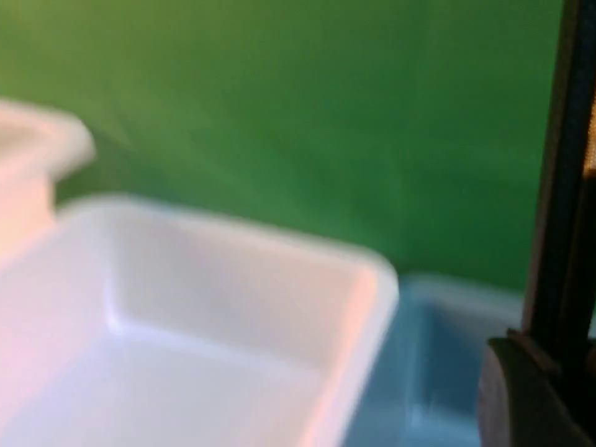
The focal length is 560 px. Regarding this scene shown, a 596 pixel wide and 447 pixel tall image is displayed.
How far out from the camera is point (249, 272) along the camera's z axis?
36.4 centimetres

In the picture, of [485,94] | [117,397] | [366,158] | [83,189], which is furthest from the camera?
[83,189]

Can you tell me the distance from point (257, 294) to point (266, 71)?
5.55 inches

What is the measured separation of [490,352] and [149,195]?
0.337m

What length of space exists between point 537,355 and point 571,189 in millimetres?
29

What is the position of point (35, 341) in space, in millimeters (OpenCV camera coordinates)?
(-160, 73, 358)

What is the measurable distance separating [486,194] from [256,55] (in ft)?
0.481

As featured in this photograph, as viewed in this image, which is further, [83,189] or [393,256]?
[83,189]

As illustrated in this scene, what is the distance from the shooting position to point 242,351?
1.297 feet

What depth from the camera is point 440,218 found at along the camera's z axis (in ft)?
1.027

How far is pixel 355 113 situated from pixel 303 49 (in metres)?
0.043

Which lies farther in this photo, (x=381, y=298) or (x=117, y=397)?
(x=117, y=397)

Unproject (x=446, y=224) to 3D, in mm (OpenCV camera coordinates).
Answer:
(84, 0, 313)

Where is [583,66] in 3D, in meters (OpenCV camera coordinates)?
(0.042, -0.023, 0.082)

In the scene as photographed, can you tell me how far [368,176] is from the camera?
1.055ft

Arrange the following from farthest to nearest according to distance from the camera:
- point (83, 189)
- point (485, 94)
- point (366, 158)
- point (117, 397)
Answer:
point (83, 189), point (117, 397), point (366, 158), point (485, 94)

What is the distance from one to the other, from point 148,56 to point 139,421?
221 millimetres

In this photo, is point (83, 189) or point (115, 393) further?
point (83, 189)

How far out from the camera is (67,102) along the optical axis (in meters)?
0.392

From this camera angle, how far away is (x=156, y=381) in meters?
0.381

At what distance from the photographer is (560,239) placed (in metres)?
0.091

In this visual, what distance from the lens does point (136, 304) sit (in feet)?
1.364

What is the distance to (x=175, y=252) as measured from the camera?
0.384 meters
